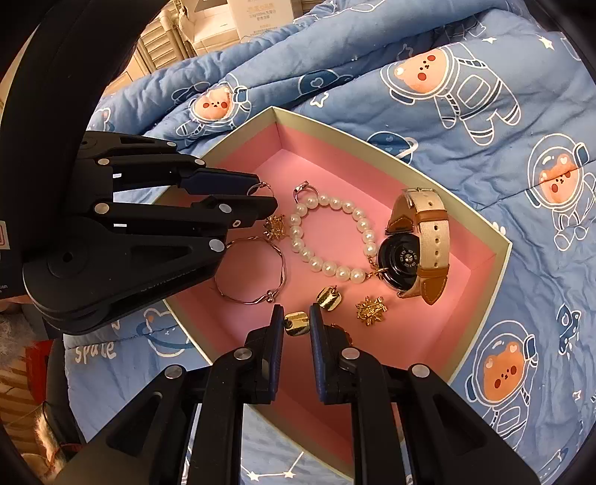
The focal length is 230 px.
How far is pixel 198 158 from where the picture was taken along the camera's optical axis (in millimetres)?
129

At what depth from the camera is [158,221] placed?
0.261 feet

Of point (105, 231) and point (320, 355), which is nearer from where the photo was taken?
point (105, 231)

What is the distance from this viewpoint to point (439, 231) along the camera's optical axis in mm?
91

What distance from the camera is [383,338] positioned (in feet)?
0.42

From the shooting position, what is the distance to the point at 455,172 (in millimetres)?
151

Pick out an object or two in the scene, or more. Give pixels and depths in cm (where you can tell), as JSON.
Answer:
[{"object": "matching gold earring", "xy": [329, 297], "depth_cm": 14.0}, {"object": "gold starburst earring", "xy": [371, 309], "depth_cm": 13.2}, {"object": "small chunky gold earring", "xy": [297, 323], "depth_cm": 11.6}, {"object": "whole thin wavy silver bangle", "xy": [253, 274]}]

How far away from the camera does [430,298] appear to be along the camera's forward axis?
102mm

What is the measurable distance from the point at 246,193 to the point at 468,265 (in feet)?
0.57

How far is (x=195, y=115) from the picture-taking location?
0.617 ft

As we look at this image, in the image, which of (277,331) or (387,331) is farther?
(387,331)

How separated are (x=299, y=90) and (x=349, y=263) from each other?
0.539 ft

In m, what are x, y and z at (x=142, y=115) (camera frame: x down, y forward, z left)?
(-0.154, 0.180, 0.177)

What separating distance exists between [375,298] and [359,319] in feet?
0.05

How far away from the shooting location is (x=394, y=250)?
0.456ft

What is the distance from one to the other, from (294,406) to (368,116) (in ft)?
0.73

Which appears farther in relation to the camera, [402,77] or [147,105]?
[147,105]

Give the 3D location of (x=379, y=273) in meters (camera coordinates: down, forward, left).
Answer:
(0.014, 0.138, -0.052)
